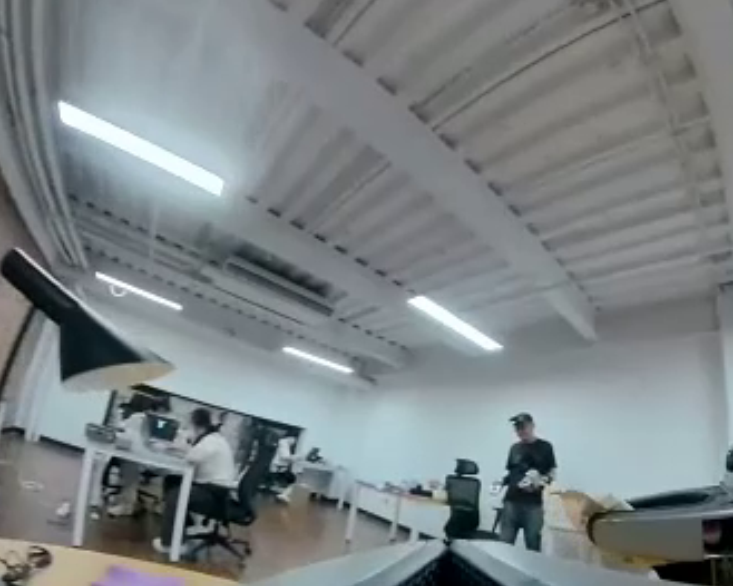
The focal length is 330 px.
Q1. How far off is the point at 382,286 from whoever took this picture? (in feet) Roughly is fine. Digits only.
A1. 12

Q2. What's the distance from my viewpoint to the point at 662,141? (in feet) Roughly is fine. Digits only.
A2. 5

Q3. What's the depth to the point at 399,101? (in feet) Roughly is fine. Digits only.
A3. 6

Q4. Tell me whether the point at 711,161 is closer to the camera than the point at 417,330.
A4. Yes

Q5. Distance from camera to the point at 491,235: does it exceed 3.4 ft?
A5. Yes

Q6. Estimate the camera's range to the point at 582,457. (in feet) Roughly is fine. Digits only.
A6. 8

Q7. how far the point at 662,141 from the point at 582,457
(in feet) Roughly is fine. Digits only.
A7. 9

